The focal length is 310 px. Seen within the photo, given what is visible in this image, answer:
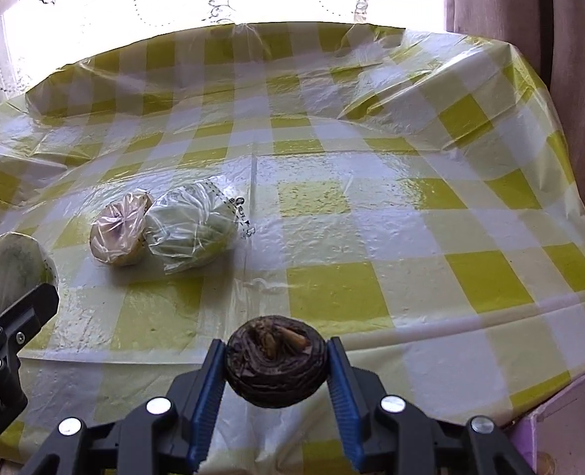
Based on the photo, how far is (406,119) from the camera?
0.38m

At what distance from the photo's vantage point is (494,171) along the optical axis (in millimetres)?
297

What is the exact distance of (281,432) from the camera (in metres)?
0.12

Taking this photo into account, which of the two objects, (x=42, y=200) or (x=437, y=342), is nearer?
(x=437, y=342)

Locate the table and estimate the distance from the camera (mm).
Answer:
(379,224), 232 mm

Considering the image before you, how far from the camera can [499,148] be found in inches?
11.52

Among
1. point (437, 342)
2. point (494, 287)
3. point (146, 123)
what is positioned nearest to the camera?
point (437, 342)

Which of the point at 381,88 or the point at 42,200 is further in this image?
the point at 381,88

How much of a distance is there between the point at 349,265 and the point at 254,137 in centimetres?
26.1

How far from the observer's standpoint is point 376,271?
193 mm

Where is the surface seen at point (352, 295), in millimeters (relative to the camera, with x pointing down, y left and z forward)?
(34, -36, 179)

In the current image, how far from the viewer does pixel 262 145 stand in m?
0.37

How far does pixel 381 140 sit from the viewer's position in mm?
368

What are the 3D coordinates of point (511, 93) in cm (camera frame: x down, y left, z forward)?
(-18.2, -26.3, 27.0)

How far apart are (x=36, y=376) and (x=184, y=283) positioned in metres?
0.12

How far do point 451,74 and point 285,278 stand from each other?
0.35 metres

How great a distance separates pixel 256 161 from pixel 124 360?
0.802ft

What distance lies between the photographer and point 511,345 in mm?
141

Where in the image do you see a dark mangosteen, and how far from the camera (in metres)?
[276,363], 0.101 metres
